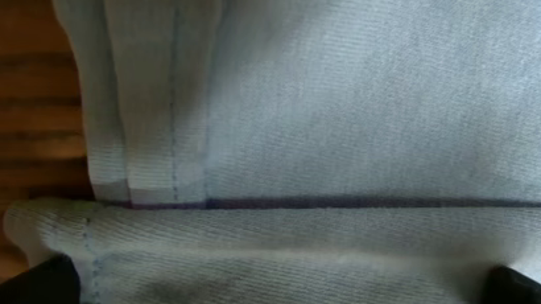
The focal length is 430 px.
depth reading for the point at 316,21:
7.4 centimeters.
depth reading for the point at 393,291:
9.7 centimeters.
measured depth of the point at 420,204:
9.1 centimeters.
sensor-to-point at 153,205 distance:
8.9 centimeters.
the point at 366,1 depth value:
7.4 centimeters.
